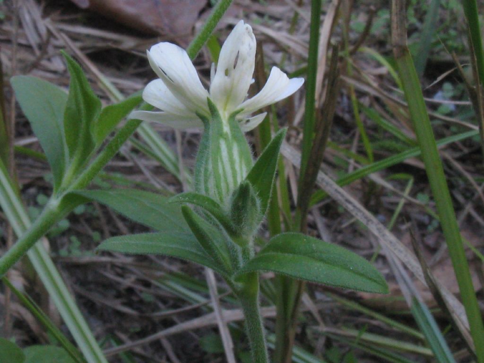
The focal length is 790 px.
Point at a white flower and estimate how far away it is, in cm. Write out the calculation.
Location: (222, 85)
Edge pixels: (142, 93), (302, 78)
Size in pixels = √((302 − 142)² + (93 − 78)²) = 161 px
Real size ≈ 2.8 cm
Distance = focal length × real size / size in pixels = 790 × 2.8 / 161 = 13.7 cm
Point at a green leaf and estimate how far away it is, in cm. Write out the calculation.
Location: (316, 263)
Edge pixels: (260, 251), (384, 280)
Size in pixels = √((384 − 260)² + (280 − 251)²) = 127 px
Real size ≈ 2.1 cm
Distance = focal length × real size / size in pixels = 790 × 2.1 / 127 = 13.1 cm
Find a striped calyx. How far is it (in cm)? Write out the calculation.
Location: (221, 156)
Edge pixels: (211, 100), (220, 203)
Size in pixels = √((220 − 211)² + (203 − 100)²) = 103 px
Real size ≈ 1.8 cm
Distance = focal length × real size / size in pixels = 790 × 1.8 / 103 = 13.8 cm
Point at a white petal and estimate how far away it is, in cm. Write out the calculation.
Location: (234, 68)
Edge pixels: (223, 111), (246, 24)
Size in pixels = √((246 − 223)² + (111 − 24)²) = 90 px
Real size ≈ 1.6 cm
Distance = focal length × real size / size in pixels = 790 × 1.6 / 90 = 14.0 cm
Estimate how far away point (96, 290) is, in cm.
20.2
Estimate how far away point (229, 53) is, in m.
0.136
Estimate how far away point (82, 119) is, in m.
0.154
